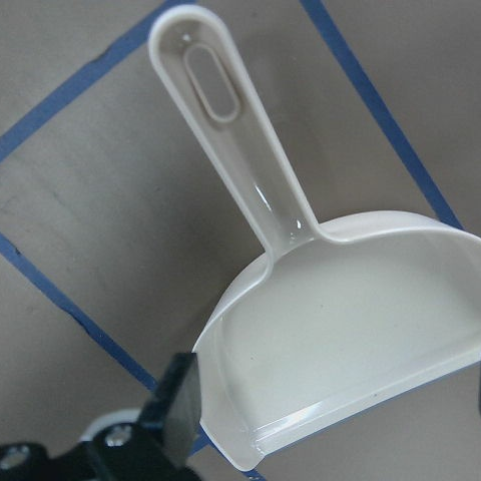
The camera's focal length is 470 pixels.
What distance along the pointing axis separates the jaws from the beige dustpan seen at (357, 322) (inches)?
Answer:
It's 6.4 in.
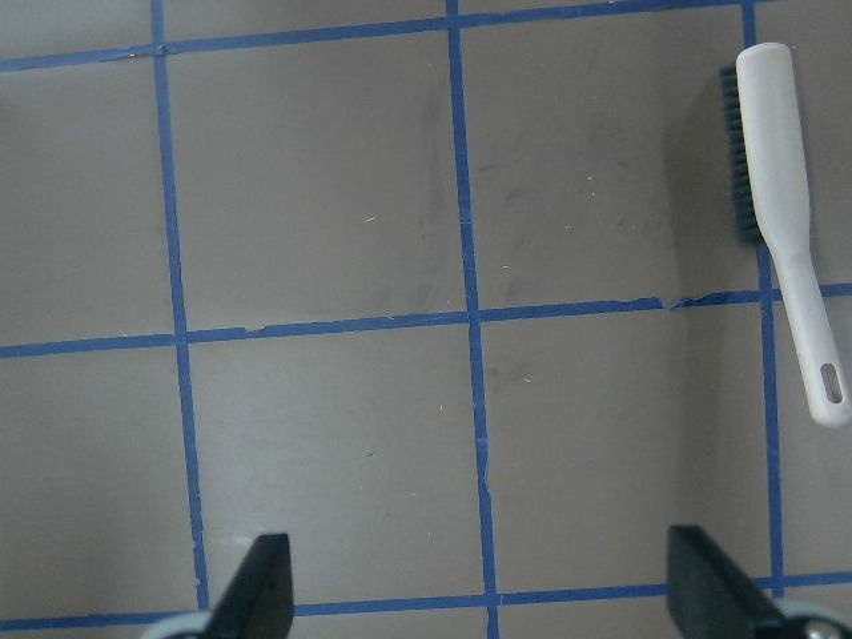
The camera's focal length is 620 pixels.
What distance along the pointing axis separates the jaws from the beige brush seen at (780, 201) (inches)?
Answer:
It's 11.8 in.
